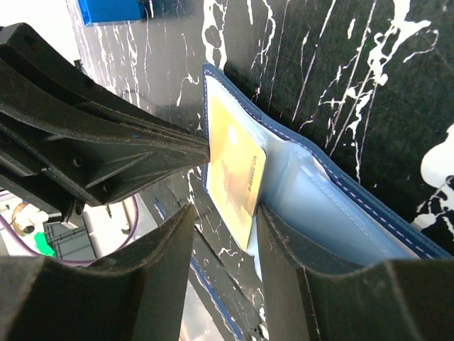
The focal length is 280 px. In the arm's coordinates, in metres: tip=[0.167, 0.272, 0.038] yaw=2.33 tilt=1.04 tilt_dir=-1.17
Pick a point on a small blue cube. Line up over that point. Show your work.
Small blue cube: at (96, 11)
Spot straight below the gripper: (241, 203)
Offset right in the picture ≈ -0.149 m
Offset up in the picture ≈ 0.090 m
Picture right, in the arm's axes = (cos(yaw), sin(yaw)) = (cos(2.33), sin(2.33)) = (-0.688, 0.725)
Picture up, in the arm's axes = (-sin(yaw), cos(yaw)) = (-0.725, -0.688)
Move = offset right × picture right + offset up × picture up = -0.149 × (-0.688, 0.725) + 0.090 × (-0.725, -0.688) = (0.037, -0.170) m
New position = tip + move = (0.167, 0.272) + (0.037, -0.170) = (0.204, 0.102) m
Length of the move = √(0.037² + (-0.170)²) = 0.174 m
Lined up before moving (within 0.02 m)? 0.174 ≥ 0.02, so no
